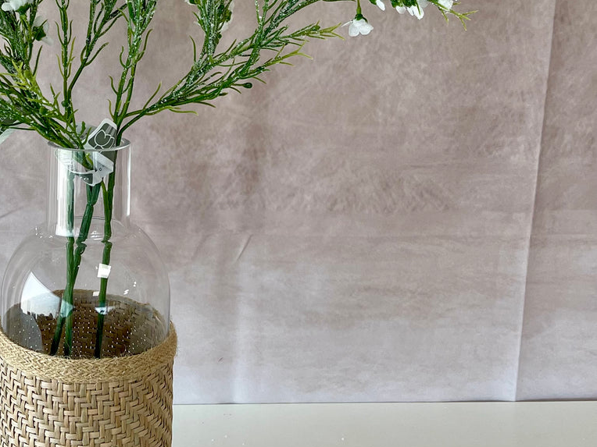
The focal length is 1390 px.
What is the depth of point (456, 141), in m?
1.04
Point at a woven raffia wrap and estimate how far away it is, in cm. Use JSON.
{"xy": [81, 436], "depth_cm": 85.0}
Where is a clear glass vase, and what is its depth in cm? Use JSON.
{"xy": [86, 317], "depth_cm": 87.2}
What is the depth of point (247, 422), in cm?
104.8
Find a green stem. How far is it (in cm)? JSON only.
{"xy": [104, 260], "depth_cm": 87.4}
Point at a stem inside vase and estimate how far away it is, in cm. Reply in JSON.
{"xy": [67, 302], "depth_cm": 86.7}
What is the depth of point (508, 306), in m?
1.07
